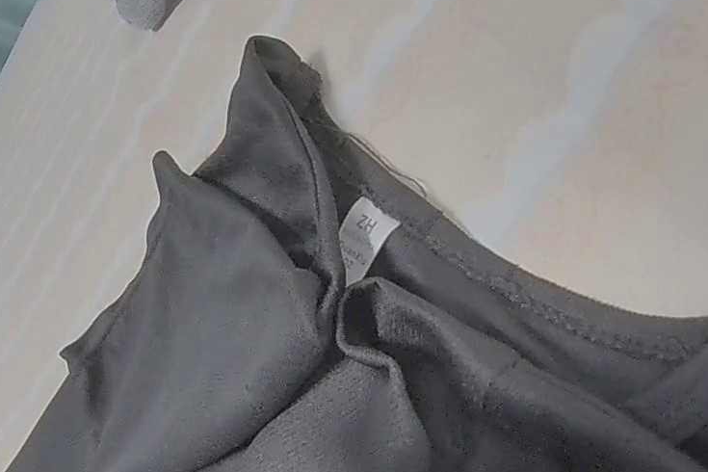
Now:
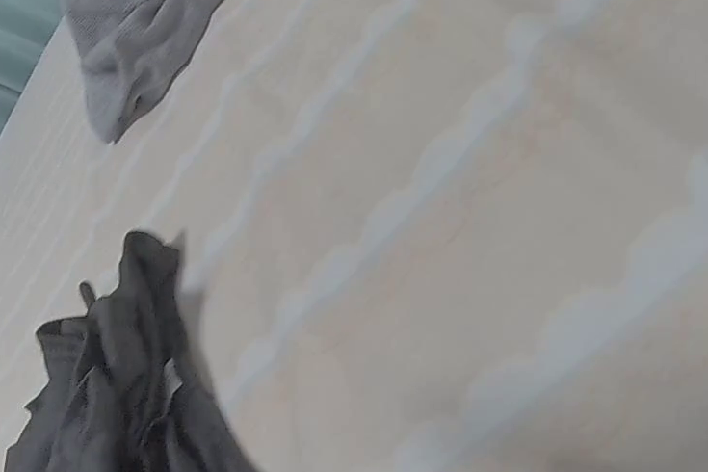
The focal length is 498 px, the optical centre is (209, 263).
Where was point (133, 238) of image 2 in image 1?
[258, 48]
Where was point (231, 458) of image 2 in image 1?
[556, 302]
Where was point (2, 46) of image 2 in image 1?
out of view
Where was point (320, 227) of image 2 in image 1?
out of view
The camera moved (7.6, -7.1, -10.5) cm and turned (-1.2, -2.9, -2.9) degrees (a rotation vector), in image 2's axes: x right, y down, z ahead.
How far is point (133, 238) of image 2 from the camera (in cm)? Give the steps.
Match in image 1: (258, 48)
Lens distortion: too large to triangulate
Depth ~ 28.6 cm
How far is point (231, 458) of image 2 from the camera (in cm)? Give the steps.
Match in image 1: (556, 302)
Lens distortion: too large to triangulate
Depth ~ 20.4 cm
